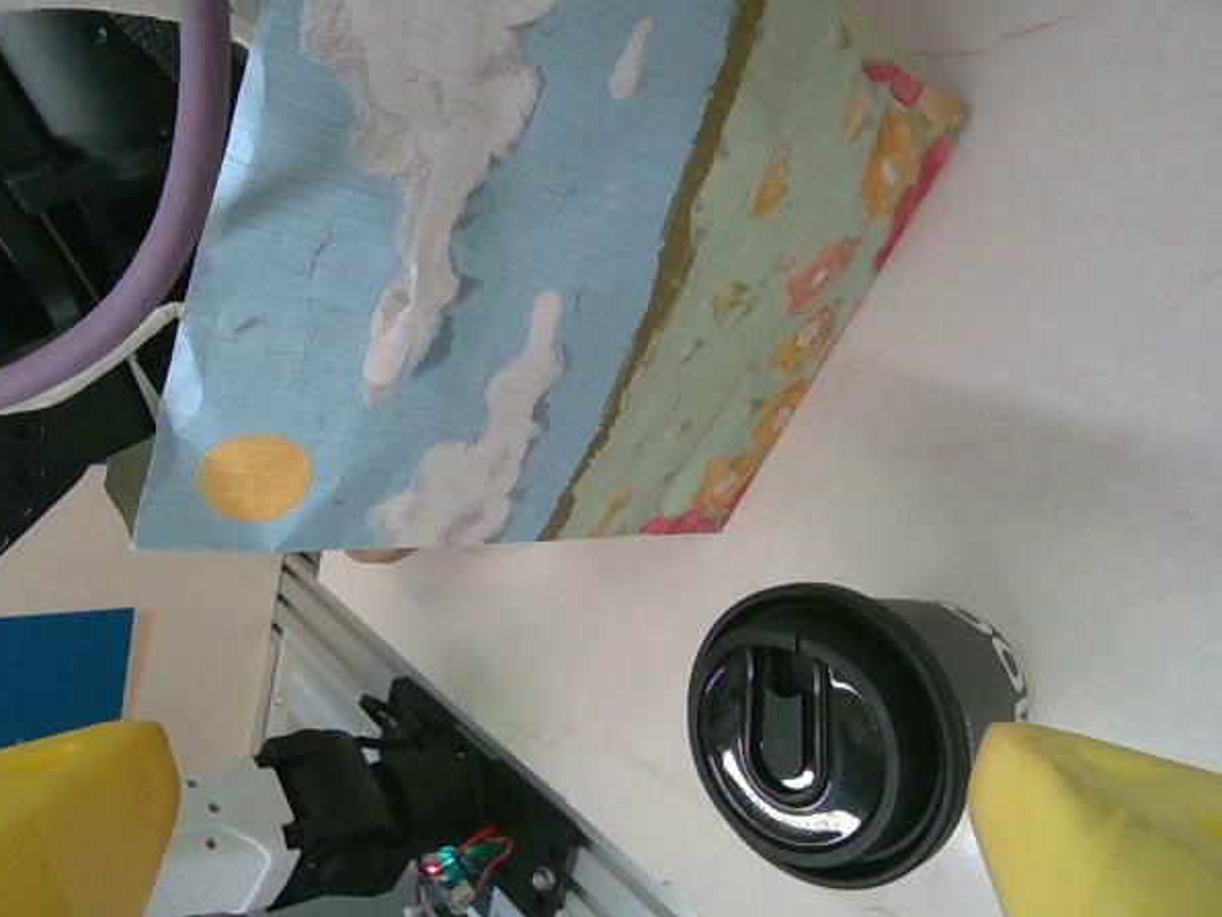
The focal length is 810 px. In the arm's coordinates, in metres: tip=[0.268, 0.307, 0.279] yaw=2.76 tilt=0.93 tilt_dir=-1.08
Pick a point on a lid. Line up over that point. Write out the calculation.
Lid: at (815, 727)
Going straight down, the gripper lands at: (1116, 613)
Offset right in the image ~ -0.048 m
Offset up in the image ~ -0.027 m
Image right, in the arm's axes = (cos(yaw), sin(yaw)) = (cos(2.76), sin(2.76)) = (-0.928, 0.372)
Image up, in the arm's axes = (-sin(yaw), cos(yaw)) = (-0.372, -0.928)
Move = offset right * image right + offset up * image up = -0.048 * (-0.928, 0.372) + (-0.027) * (-0.372, -0.928) = (0.055, 0.007) m
Target = tip + move = (0.268, 0.307) + (0.055, 0.007) = (0.323, 0.314) m
Distance to move = sqrt(0.055**2 + 0.007**2) = 0.055 m
Lined up before the move (within 0.02 m)? 0.055 >= 0.02, so no
